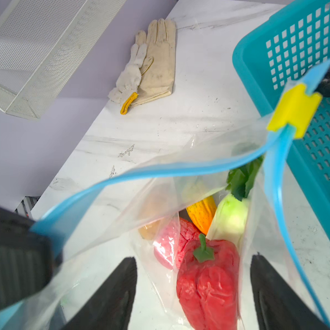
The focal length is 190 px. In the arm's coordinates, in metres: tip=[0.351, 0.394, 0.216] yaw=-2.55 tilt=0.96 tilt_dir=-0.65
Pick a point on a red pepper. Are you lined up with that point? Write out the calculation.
Red pepper: at (207, 285)
Spot straight below the gripper: (231, 257)
Gap right in the image ≈ -0.016 m
Gap up in the image ≈ -0.018 m
Image right, in the arm's axes = (cos(yaw), sin(yaw)) = (cos(-2.55), sin(-2.55)) = (-0.830, -0.558)
Image up, in the arm's axes = (-sin(yaw), cos(yaw)) = (0.558, -0.830)
Move = gap right × image right + gap up × image up = -0.016 × (-0.830, -0.558) + (-0.018) × (0.558, -0.830) = (0.003, 0.024) m
New position = tip + move = (0.351, 0.394) + (0.003, 0.024) = (0.354, 0.418) m
Length of the move = √(0.003² + 0.024²) = 0.024 m
Lined up (within 0.02 m)? 0.024 ≥ 0.02, so no
